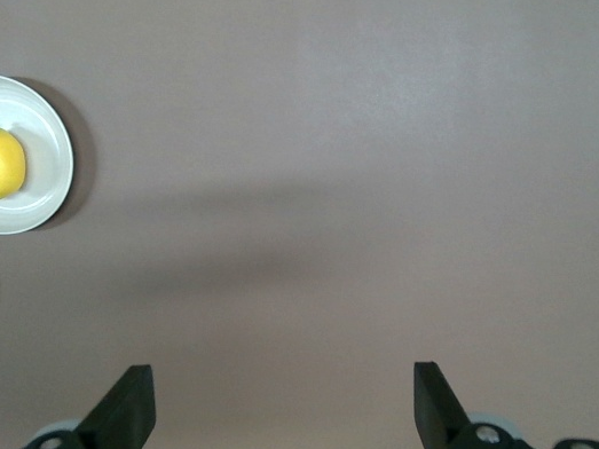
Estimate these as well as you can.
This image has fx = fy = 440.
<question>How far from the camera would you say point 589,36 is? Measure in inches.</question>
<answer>~19.9 inches</answer>
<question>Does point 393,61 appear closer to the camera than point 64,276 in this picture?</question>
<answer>yep</answer>
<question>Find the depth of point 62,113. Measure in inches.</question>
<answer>~22.2 inches</answer>
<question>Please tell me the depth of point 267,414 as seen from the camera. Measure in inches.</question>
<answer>~25.1 inches</answer>
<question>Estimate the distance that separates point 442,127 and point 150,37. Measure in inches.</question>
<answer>~14.8 inches</answer>
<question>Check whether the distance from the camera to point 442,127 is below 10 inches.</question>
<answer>nope</answer>
